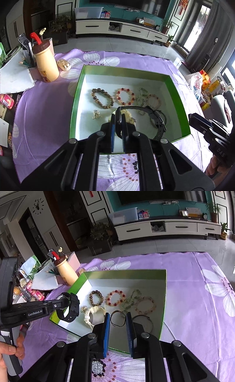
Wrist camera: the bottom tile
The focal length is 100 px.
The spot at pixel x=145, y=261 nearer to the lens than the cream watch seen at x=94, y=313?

No

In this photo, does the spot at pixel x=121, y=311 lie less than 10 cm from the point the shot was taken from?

No

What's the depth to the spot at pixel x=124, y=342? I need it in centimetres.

Approximately 21.3 cm

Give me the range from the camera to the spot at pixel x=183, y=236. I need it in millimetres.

Approximately 1418 mm

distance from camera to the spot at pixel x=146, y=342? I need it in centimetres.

Approximately 6.7 cm

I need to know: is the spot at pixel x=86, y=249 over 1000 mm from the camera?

Yes

